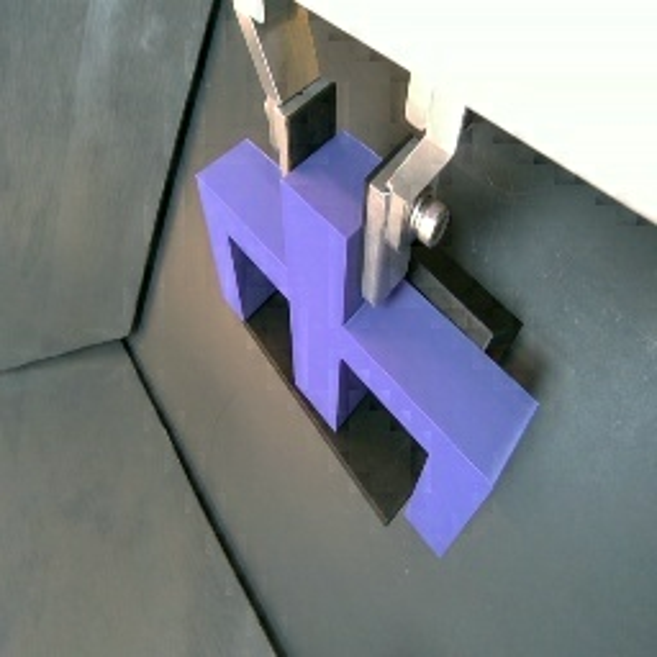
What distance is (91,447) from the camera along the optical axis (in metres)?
0.354

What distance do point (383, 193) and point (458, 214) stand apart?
99 millimetres

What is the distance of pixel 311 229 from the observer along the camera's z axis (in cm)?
13.4

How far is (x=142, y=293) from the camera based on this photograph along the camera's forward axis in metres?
0.379

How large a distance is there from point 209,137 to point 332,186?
0.683ft

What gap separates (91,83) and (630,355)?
36.3 centimetres

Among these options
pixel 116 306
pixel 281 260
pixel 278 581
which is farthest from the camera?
pixel 116 306

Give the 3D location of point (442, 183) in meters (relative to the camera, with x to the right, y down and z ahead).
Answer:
(0.060, -0.054, 0.199)

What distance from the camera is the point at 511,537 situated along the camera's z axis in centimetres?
18.7

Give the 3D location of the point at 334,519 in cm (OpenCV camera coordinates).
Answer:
(0.8, 9.0, 25.1)

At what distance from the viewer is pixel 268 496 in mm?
288

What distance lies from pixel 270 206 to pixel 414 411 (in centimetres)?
9.1

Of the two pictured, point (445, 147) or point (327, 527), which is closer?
point (445, 147)

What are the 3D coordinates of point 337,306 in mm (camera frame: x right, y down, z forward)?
(6, -6, 144)

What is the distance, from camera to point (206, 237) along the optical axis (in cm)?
31.5

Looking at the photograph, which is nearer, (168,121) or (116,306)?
(168,121)

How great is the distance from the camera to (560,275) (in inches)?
6.67

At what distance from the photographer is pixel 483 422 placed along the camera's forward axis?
0.429ft

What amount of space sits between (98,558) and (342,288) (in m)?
0.296

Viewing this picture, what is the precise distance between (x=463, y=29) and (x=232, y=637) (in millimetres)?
310

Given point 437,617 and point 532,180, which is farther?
point 437,617

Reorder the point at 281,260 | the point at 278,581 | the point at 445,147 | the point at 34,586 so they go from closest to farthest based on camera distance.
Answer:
1. the point at 445,147
2. the point at 281,260
3. the point at 278,581
4. the point at 34,586

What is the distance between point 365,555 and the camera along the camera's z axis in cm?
23.8
